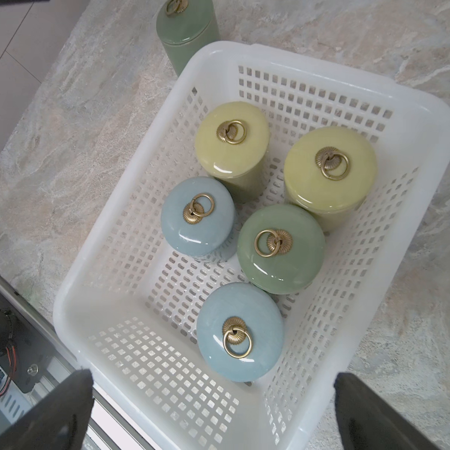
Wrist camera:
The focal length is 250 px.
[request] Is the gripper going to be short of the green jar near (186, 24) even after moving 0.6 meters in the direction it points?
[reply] No.
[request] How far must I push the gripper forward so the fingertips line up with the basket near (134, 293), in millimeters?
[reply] 223 millimeters.
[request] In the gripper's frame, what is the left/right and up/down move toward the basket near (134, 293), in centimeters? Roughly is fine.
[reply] Left: 11 centimeters / down: 14 centimeters.
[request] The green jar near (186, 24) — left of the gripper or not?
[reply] Yes.
